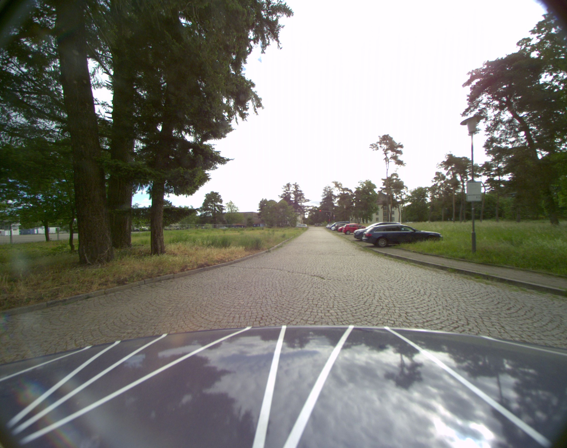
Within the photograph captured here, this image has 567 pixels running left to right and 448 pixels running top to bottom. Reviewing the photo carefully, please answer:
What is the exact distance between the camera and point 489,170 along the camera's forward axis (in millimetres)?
52552

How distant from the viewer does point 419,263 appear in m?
8.03

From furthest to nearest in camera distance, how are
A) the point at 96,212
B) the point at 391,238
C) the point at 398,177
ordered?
the point at 398,177
the point at 391,238
the point at 96,212

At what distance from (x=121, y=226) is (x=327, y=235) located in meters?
20.3

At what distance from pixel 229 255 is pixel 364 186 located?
75.8m

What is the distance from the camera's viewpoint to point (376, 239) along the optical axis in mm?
12709

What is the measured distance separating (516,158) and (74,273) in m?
34.7

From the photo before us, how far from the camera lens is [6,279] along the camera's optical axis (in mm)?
5281

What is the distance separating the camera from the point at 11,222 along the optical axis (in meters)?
19.2

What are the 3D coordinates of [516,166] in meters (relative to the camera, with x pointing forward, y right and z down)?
(20.38, 23.77, -6.15)

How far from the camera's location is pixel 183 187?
6837mm

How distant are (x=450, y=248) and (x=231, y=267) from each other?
9.74 m

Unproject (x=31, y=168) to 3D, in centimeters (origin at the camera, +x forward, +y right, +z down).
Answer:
(467, -593, -134)

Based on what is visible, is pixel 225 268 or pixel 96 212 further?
pixel 225 268

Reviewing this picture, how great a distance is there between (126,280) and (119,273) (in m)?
0.40

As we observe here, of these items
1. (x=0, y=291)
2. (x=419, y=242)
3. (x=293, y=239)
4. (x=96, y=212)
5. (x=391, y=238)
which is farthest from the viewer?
(x=293, y=239)

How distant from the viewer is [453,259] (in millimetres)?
7902

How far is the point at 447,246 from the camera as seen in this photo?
921cm

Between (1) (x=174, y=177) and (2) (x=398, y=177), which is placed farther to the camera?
(2) (x=398, y=177)

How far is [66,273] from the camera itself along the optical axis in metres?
5.67

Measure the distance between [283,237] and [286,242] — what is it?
10.1ft

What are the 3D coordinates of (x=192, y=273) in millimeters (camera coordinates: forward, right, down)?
(7130, -3306, 1687)
